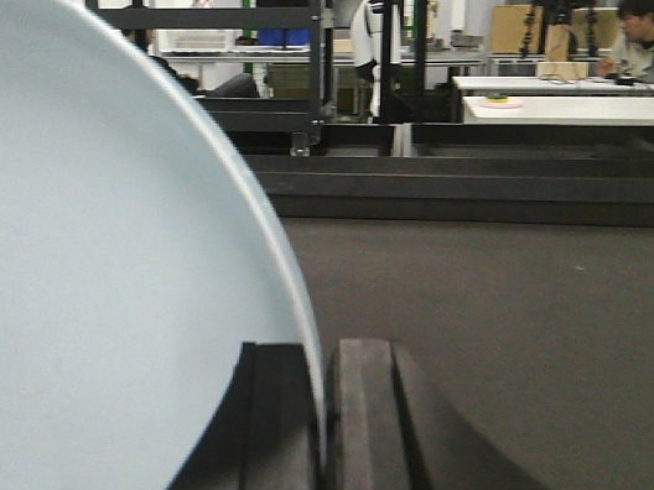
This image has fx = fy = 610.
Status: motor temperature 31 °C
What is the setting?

It looks like an indoor workshop or lab, with a dark flat surface in front and white tables behind.

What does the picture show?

A large, pale, smooth curved object fills the left side beside dark gripper fingers, with a dark surface, black framing and white tables beyond.

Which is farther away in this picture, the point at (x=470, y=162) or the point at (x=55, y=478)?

the point at (x=470, y=162)

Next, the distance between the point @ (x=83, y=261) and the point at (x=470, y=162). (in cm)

approximately 117.4 centimetres

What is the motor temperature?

31 °C

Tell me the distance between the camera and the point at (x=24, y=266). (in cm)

approximately 14.6 centimetres

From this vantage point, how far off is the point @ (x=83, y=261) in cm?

approximately 14.3 centimetres

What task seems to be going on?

The gripper seems to be holding or handling a pale, curved object, though the exact task isn't clear.

